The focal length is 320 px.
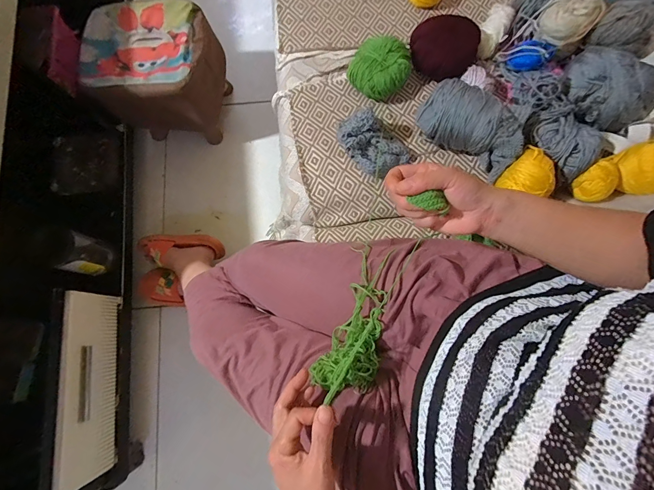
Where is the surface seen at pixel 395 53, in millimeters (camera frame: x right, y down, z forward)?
(106, -297, 500)

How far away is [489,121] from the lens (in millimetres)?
462

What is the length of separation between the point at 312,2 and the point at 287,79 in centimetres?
15.6

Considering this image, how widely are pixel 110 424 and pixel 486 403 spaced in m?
0.74

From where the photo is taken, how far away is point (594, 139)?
462 mm

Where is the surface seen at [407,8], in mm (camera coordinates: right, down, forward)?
(142, -419, 570)

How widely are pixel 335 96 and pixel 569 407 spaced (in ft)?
1.67

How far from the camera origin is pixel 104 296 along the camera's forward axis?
28.08 inches

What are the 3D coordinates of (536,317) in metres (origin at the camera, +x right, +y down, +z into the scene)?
(0.201, 0.069, 0.309)

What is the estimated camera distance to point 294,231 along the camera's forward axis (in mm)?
571

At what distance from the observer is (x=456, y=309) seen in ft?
1.22

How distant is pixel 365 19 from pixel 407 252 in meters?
0.43

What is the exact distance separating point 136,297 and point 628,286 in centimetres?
92.2

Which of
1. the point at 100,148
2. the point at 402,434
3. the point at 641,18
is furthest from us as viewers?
the point at 100,148

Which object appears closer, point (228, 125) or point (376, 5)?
point (376, 5)

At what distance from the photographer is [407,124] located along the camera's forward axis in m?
0.53

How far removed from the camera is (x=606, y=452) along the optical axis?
0.18 meters

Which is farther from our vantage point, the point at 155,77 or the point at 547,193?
the point at 155,77

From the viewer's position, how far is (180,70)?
0.69 meters

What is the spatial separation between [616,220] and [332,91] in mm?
427

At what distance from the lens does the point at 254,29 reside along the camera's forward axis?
40.36 inches

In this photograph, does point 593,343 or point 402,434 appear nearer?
point 593,343

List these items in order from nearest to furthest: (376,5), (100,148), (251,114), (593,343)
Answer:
(593,343) < (376,5) < (100,148) < (251,114)
